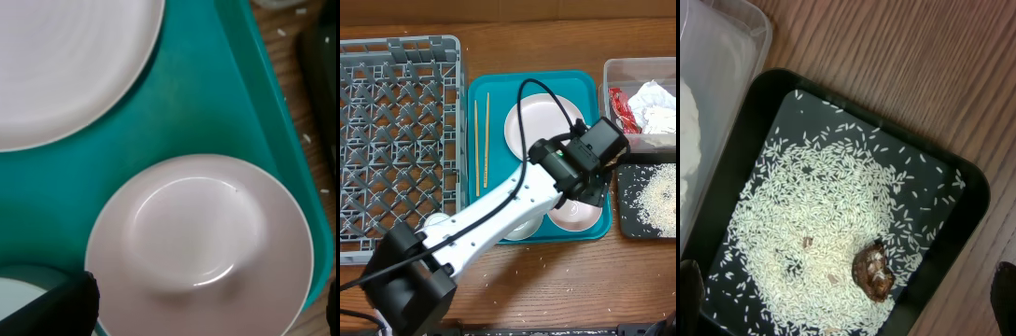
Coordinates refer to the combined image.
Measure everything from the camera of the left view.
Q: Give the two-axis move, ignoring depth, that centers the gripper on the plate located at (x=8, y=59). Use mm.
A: About 121mm left and 53mm up.
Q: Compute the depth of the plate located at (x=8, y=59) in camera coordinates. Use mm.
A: 185mm.
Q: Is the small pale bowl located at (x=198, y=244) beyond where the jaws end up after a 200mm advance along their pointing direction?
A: no
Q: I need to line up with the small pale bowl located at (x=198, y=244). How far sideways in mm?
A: Estimate: 10mm left.
